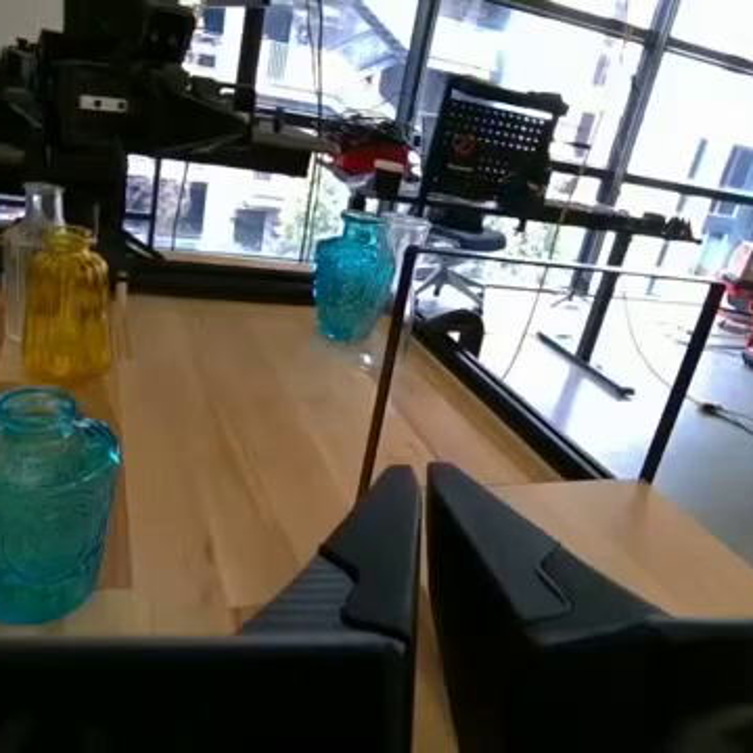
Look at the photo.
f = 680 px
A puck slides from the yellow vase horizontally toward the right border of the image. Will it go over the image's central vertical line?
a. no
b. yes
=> b
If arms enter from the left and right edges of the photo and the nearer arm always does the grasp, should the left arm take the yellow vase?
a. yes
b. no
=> a
